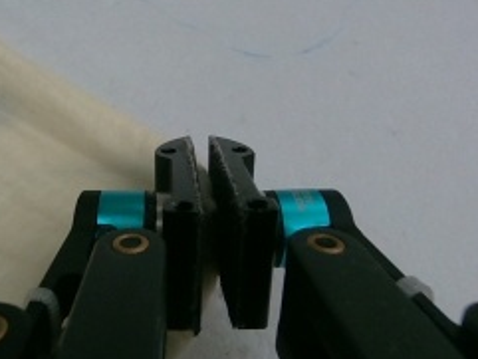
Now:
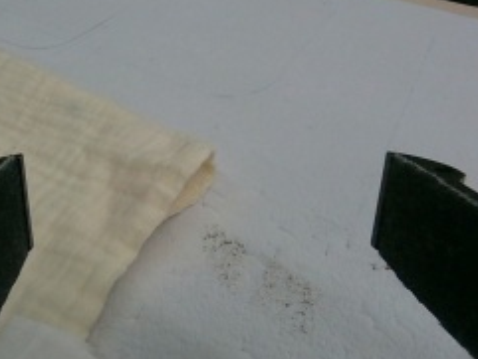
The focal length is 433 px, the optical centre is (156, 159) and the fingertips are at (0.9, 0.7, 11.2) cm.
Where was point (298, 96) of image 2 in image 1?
[371, 66]
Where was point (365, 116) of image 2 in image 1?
[474, 115]
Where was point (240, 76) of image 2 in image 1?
[281, 17]
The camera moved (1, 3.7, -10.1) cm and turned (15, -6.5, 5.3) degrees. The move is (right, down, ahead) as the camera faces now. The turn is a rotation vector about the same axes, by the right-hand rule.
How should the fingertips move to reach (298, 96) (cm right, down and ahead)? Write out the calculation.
Same point in image 1: (371, 66)
Lens distortion: small
Corrected for the turn = (371, 66) rotated by (-15, 6.5, -5.3) degrees = (424, 156)
Shift in x = 424 - 298 = 126 px
Pixels from centre = 424 - 156 = 268 px
Depth = (focal length × move right - pixels from centre × move ahead) / shift = (433 × 1 - 268 × (-10.1)) / 126 = (433 - (-2706.8)) / 126 = 3139.8 / 126 = 24.9 cm
Right of the camera = (x - centre x) × depth / focal length = (298 - 156) × 24.9 / 433 = 8.2 cm
Down from the camera = (y - centre y) × depth / focal length = (96 - 159) × 24.9 / 433 = -3.6 cm
From the fingertips = (right, down, depth) - fingertips = (8.2, -3.6, 24.9) - (0.9, 0.7, 11.2) = (7.3, -4.3, 13.7) cm
Would closing now pinch that exact spot? no
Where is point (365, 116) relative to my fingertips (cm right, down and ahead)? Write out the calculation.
Same point in image 1: (474, 115)
Lens distortion: small
Corrected for the turn = (474, 115) rotated by (-15, 6.5, -5.3) degrees = (556, 196)
Shift in x = 556 - 365 = 191 px
Pixels from centre = 556 - 156 = 400 px
Depth = (focal length × move right - pixels from centre × move ahead) / shift = (433 × 1 - 400 × (-10.1)) / 191 = (433 - (-4040)) / 191 = 4473 / 191 = 23.4 cm
Right of the camera = (x - centre x) × depth / focal length = (365 - 156) × 23.4 / 433 = 11.3 cm
Down from the camera = (y - centre y) × depth / focal length = (116 - 159) × 23.4 / 433 = -2.3 cm
From the fingertips = (right, down, depth) - fingertips = (11.3, -2.3, 23.4) - (0.9, 0.7, 11.2) = (10.4, -3.0, 12.2) cm
Would closing now pinch that exact spot? no
